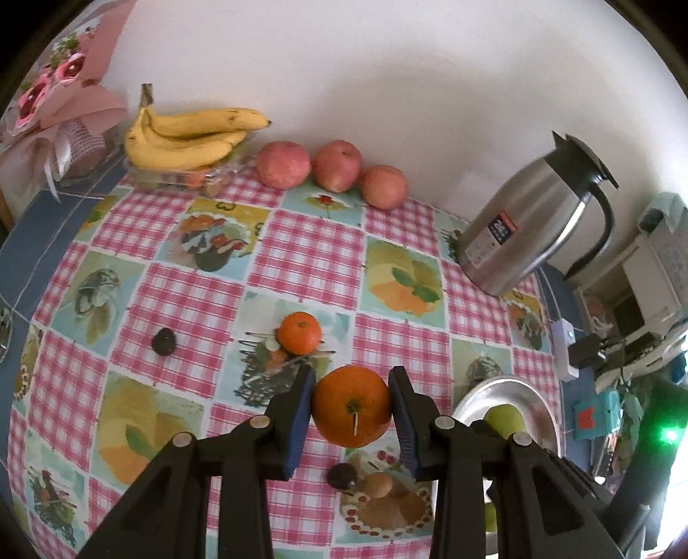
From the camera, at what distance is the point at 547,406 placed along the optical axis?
0.27 metres

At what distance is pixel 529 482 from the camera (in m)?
0.05

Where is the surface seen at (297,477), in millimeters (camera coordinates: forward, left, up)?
(194, 46, -154)

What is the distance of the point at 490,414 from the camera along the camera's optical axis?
162mm

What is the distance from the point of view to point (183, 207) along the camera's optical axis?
0.945ft

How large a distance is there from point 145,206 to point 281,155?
0.675 feet

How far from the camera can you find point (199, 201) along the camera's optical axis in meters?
0.30

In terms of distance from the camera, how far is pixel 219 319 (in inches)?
9.53

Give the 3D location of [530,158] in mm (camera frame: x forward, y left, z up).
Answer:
(334, -322, 257)

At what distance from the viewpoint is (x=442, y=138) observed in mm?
339

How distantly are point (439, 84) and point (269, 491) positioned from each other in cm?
52.2

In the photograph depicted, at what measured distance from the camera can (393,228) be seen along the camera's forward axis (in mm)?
378

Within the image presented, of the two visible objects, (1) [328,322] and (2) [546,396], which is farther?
(2) [546,396]

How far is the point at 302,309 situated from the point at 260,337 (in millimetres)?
54

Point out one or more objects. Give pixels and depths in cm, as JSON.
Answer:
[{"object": "kettle", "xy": [525, 224], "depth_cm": 27.9}, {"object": "bowl", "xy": [508, 387], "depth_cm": 27.6}]

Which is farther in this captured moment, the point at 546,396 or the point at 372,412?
the point at 546,396

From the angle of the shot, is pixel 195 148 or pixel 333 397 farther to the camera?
pixel 195 148

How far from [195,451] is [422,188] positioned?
1.553 feet
